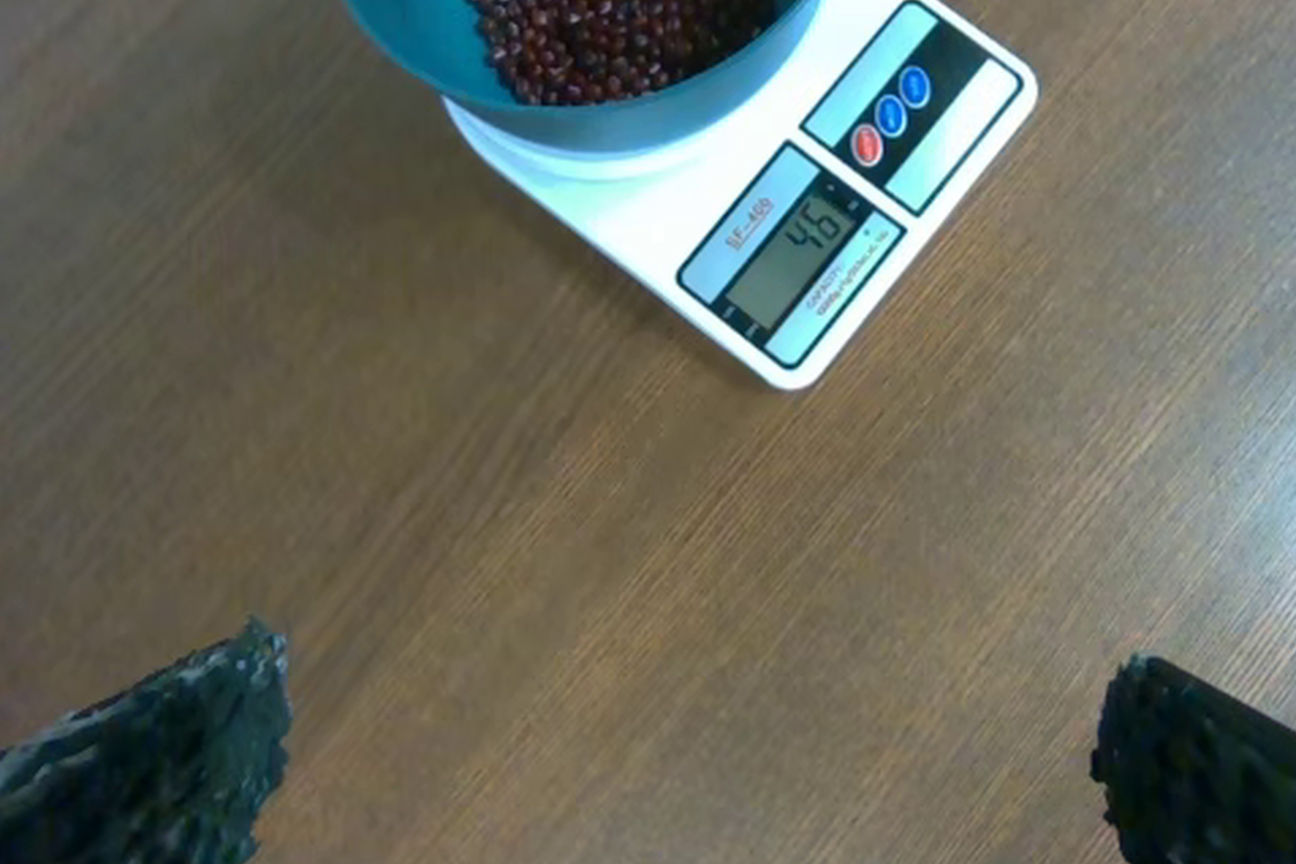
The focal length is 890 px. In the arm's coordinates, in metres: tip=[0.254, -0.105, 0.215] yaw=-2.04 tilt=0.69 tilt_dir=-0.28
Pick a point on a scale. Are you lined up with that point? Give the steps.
Scale: pixel (957, 126)
Going straight down, the gripper lands at: (797, 621)
Gap right in the image ≈ 0.061 m
Gap up in the image ≈ 0.178 m
Image right, in the arm's axes = (cos(yaw), sin(yaw)) = (cos(-2.04), sin(-2.04)) = (-0.452, -0.892)
Image up, in the arm's axes = (-sin(yaw), cos(yaw)) = (0.892, -0.452)
Move = gap right × image right + gap up × image up = 0.061 × (-0.452, -0.892) + 0.178 × (0.892, -0.452) = (0.131, -0.135) m
New position = tip + move = (0.254, -0.105) + (0.131, -0.135) = (0.385, -0.240) m
Length of the move = √(0.131² + (-0.135)²) = 0.188 m
Lined up (within 0.02 m)? 0.188 ≥ 0.02, so no
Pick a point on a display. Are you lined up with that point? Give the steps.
Display: pixel (794, 248)
Going straight down, the gripper lands at: (797, 621)
Gap right in the image ≈ 0.001 m
Gap up in the image ≈ 0.131 m
Image right, in the arm's axes = (cos(yaw), sin(yaw)) = (cos(-2.04), sin(-2.04)) = (-0.452, -0.892)
Image up, in the arm's axes = (-sin(yaw), cos(yaw)) = (0.892, -0.452)
Move = gap right × image right + gap up × image up = 0.001 × (-0.452, -0.892) + 0.131 × (0.892, -0.452) = (0.116, -0.060) m
New position = tip + move = (0.254, -0.105) + (0.116, -0.060) = (0.370, -0.165) m
Length of the move = √(0.116² + (-0.060)²) = 0.131 m
Lined up (within 0.02 m)? 0.131 ≥ 0.02, so no
